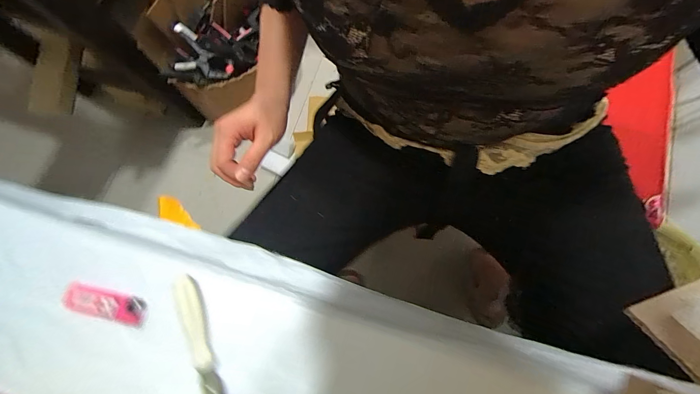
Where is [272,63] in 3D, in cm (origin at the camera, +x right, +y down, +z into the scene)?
(-9.9, -17.1, 39.2)

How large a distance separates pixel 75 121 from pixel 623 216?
1.451 m

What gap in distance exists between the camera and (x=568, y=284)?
1.260 ft

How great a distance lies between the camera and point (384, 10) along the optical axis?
0.215m

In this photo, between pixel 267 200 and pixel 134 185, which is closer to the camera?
pixel 267 200

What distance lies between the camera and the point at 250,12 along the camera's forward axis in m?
0.926

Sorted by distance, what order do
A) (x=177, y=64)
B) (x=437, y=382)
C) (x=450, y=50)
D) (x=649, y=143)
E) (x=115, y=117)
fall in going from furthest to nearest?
(x=115, y=117) → (x=177, y=64) → (x=649, y=143) → (x=437, y=382) → (x=450, y=50)

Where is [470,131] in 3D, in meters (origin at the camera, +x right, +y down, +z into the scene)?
(0.120, -0.065, 0.305)

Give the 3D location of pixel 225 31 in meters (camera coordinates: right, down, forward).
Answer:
(-0.356, -0.471, 0.872)

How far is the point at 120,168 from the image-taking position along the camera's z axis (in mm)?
1176

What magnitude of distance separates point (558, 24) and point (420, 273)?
0.827m

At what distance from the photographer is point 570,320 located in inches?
14.67

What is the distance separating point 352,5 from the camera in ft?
0.729

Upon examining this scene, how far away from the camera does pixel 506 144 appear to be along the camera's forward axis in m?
0.346

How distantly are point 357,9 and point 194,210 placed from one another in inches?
38.55

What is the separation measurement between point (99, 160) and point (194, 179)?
1.234 ft

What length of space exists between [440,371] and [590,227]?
28.2cm

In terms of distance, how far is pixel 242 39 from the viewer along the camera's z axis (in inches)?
36.00

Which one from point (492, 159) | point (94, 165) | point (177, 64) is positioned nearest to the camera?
point (492, 159)

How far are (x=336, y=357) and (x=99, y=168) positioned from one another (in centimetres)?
126.6

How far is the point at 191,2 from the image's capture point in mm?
844

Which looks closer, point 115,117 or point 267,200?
point 267,200

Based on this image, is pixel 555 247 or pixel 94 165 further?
pixel 94 165
